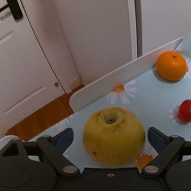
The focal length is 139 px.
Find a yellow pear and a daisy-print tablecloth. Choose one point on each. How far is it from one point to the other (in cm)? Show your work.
Yellow pear: pixel (113, 136), depth ≈ 12.7 cm
Daisy-print tablecloth: pixel (149, 97), depth ≈ 22.2 cm
Offset across the image ≈ 7.2 cm
Depth offset = 22.2 − 12.7 = 9.5 cm
Total distance = √(offset across the image² + depth offset²) = √(7.2² + 9.5²) = 11.9 cm
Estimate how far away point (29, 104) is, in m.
1.139
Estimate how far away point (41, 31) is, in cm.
81.5
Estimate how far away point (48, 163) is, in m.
0.069
